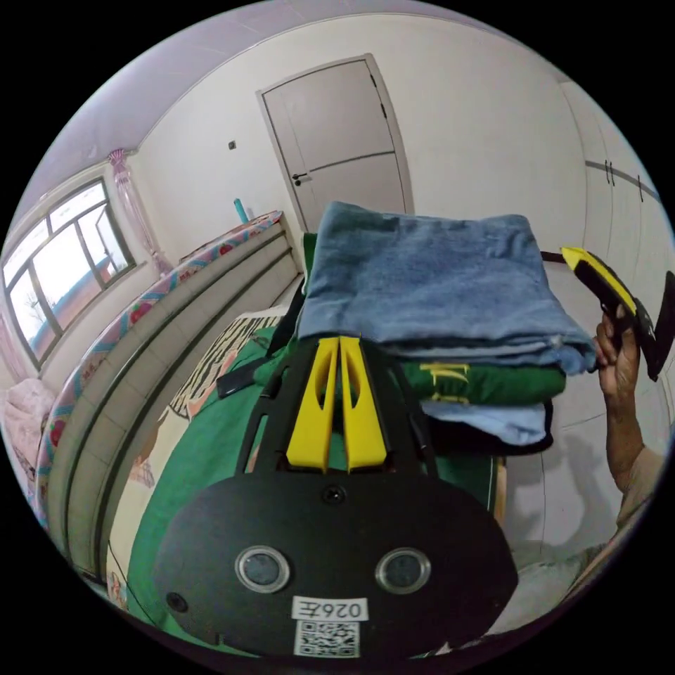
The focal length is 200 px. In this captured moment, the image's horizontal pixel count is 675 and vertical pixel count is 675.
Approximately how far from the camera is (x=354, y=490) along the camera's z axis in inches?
1.84

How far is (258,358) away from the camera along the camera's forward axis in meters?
0.609

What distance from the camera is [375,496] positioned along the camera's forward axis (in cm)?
4.5

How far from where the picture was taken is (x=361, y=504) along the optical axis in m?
0.043

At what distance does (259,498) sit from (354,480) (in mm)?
28

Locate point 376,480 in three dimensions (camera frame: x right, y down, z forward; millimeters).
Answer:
(10, 40, 49)

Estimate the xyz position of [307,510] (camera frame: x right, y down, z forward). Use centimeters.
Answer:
(-0.9, 4.5, 4.2)

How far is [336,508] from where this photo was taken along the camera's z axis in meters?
0.042

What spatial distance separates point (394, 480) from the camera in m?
0.049

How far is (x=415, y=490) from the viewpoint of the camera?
0.046m

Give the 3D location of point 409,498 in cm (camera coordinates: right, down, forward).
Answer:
(1.9, 4.4, 4.4)

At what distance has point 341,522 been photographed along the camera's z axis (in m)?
0.039

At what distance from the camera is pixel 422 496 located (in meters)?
0.044
